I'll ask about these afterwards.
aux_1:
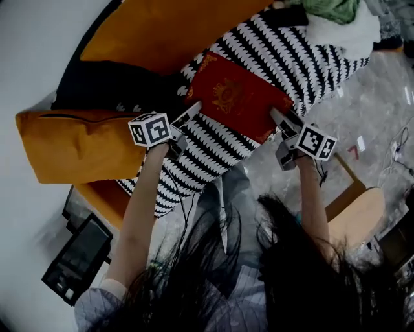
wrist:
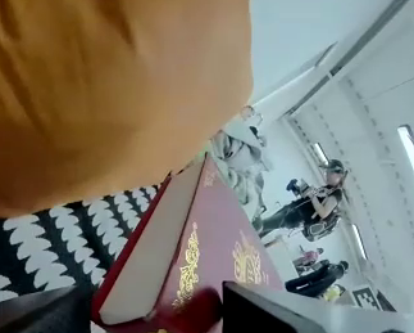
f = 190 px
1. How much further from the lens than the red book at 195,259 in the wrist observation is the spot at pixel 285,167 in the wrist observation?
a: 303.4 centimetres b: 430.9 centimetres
b
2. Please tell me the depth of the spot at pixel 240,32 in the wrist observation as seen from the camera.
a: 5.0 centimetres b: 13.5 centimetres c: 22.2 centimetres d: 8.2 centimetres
c
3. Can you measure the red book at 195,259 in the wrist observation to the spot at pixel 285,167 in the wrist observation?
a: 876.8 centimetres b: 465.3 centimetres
b
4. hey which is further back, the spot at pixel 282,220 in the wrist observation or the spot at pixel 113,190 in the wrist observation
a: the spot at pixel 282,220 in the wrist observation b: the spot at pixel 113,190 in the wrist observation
a
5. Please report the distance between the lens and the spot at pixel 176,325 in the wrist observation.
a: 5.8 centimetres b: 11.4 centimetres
a
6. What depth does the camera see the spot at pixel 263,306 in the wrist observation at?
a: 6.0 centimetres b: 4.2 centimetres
a
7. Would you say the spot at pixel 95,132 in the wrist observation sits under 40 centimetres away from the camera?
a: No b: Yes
b
